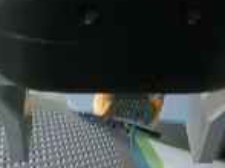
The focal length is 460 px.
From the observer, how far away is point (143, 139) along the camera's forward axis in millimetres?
874

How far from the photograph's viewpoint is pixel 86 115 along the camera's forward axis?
866 mm

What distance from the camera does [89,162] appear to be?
0.672 meters

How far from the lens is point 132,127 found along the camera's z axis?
89.5 cm

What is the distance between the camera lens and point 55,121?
77.0cm
